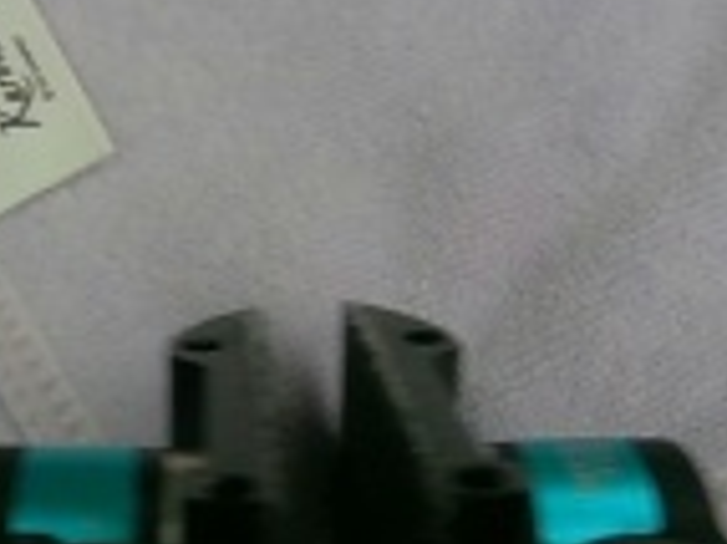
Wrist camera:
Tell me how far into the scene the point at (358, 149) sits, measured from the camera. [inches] Somewhere near 5.7 inches.
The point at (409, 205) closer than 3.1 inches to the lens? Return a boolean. False
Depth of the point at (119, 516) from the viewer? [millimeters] The point at (119, 516) sits about 80 millimeters away.
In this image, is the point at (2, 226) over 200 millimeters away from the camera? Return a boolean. False
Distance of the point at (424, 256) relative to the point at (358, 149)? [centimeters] Roughly 2.6 centimeters in a straight line.
